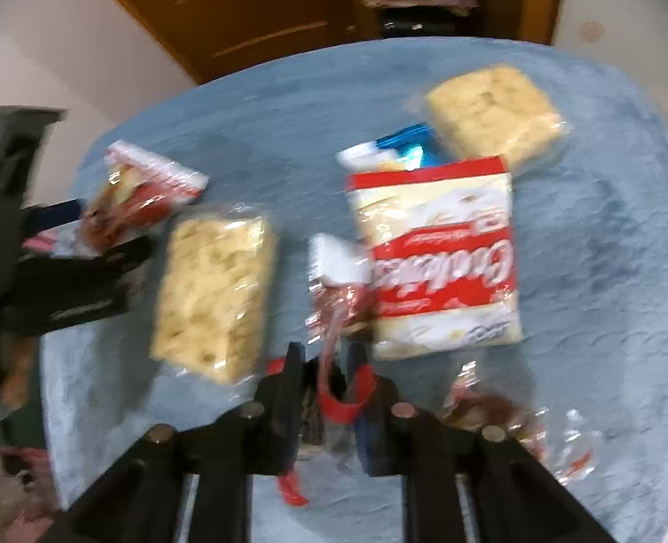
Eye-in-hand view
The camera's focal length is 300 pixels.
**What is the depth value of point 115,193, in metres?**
I'd say 0.156 metres.

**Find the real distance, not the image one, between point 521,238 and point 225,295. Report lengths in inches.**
My estimate is 6.0 inches.

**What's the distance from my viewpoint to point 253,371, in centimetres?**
Approximately 14.6 centimetres.

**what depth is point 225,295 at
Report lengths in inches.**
5.5 inches, roughly.

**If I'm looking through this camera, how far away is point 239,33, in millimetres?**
Depth: 917 millimetres.

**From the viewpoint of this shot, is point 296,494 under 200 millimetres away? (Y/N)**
Y.

